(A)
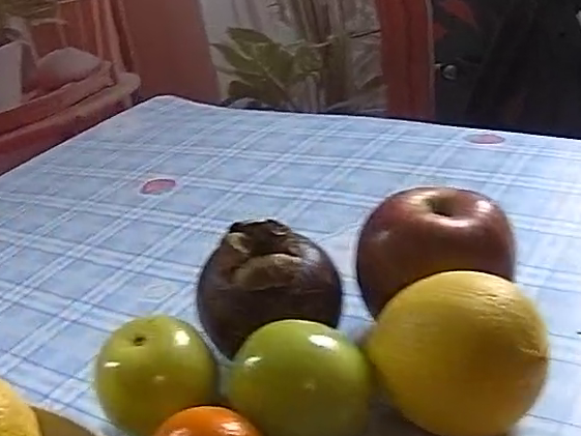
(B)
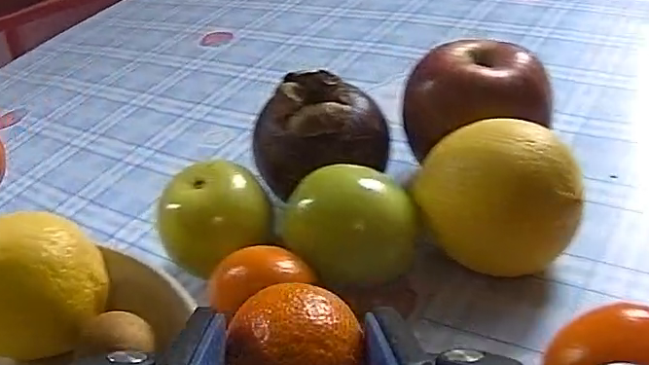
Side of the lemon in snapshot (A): right.
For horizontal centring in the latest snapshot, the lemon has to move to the left.
